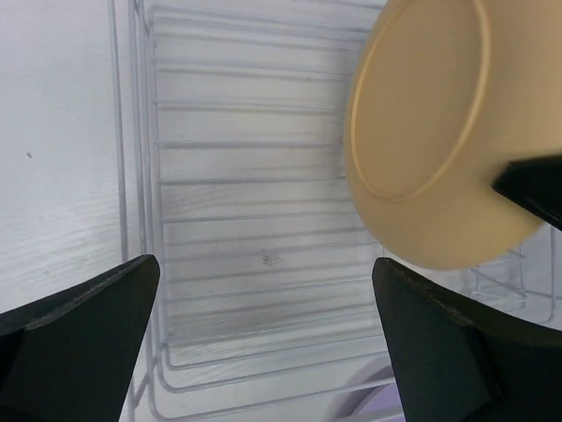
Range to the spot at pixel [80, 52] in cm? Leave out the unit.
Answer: 27.0
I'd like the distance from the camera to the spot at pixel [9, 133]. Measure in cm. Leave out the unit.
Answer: 25.5
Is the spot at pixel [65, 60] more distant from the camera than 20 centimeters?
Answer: Yes.
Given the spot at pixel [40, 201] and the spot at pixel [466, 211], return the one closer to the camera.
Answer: spot at pixel [466, 211]
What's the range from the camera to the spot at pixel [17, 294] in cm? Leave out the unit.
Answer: 25.5
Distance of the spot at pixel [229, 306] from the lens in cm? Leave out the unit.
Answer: 30.2
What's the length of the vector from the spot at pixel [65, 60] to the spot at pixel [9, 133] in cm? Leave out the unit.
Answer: 6.6
